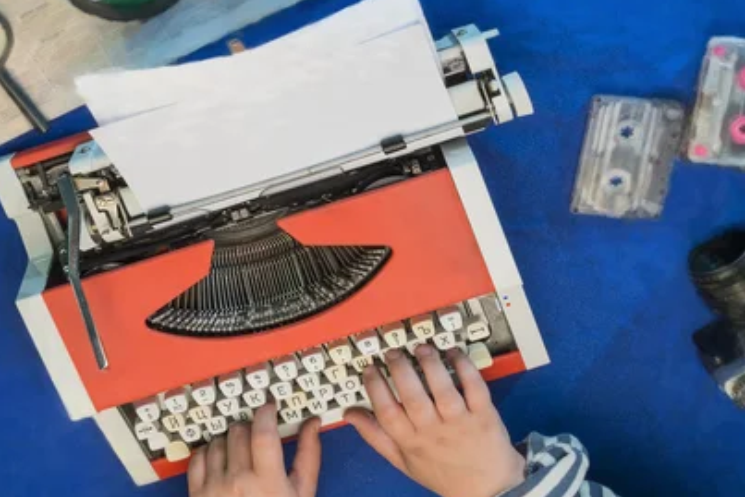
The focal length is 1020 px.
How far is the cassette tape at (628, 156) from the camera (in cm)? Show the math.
Edges: (627, 95), (627, 218)
Physical size ≈ 14.0 cm
Size in pixels = 218 - 95 = 123 px
Distance from the camera = focal length × physical size / size in pixels = 1020 × 14.0 / 123 = 116.1 cm
